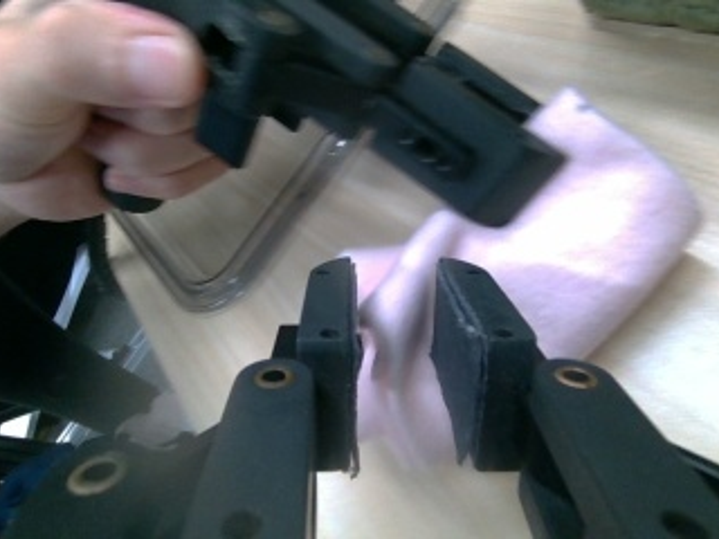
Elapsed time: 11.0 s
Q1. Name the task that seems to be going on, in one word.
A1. Folding

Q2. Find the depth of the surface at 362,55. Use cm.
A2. It's roughly 10.2 centimetres from the lens.

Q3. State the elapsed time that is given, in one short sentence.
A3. The elapsed time is 11.0 s.

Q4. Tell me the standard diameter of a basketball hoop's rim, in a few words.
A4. 18 inches (about 46 cm)

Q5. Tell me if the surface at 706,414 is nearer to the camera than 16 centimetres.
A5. Yes

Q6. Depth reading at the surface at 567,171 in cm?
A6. 10.4 centimetres.

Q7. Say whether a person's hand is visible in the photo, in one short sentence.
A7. Yes, a person's hand is visible at the upper left.

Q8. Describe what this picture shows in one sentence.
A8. Black gripper jaws are positioned around a pale pink cloth on a light wooden surface, while a hand holds another black gripper-like tool nearby.

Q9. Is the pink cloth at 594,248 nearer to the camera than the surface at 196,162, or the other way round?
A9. The pink cloth at 594,248 is nearer the lens.

